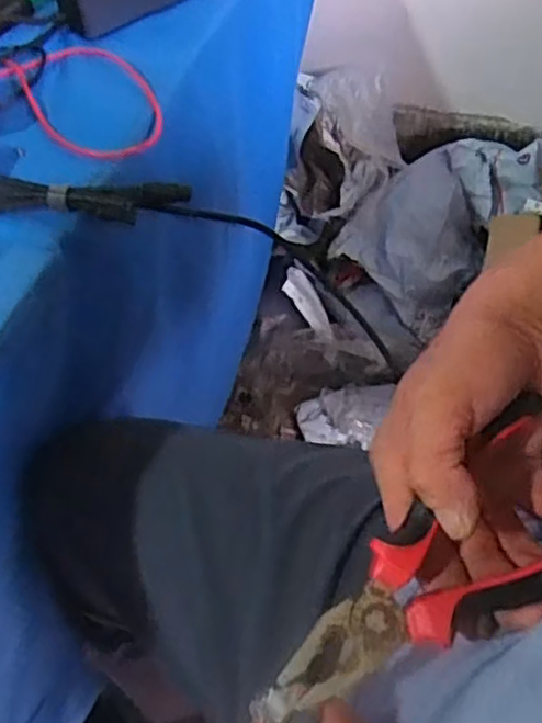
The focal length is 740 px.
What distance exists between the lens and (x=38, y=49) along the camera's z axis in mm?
606

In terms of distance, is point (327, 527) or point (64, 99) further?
point (64, 99)

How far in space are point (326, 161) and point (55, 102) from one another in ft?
1.514

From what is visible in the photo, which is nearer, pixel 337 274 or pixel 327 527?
pixel 327 527

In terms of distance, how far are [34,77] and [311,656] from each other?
493mm

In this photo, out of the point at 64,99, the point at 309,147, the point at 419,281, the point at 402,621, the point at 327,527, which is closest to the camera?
the point at 402,621

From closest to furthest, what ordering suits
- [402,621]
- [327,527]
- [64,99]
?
[402,621], [327,527], [64,99]

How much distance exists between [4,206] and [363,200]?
610 mm

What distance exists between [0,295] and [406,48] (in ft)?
2.474

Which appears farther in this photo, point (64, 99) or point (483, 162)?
point (483, 162)

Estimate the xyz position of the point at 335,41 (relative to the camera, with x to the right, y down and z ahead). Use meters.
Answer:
(0.088, -0.438, 0.980)

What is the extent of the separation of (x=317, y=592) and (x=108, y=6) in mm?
486

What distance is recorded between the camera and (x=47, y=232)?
47.3 cm

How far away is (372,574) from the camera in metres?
0.317

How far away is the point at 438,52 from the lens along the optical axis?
985 millimetres

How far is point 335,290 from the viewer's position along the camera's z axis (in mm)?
1015

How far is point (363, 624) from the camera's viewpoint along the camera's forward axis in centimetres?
31.4

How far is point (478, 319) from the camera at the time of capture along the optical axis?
0.320 metres

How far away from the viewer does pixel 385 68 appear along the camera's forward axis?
101.0 cm

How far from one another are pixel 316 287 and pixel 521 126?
365mm

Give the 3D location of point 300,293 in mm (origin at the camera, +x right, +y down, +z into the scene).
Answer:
(39, -94, 1007)

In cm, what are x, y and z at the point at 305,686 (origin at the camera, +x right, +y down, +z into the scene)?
(1.4, 13.1, 31.7)

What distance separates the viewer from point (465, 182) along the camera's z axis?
105.7 cm
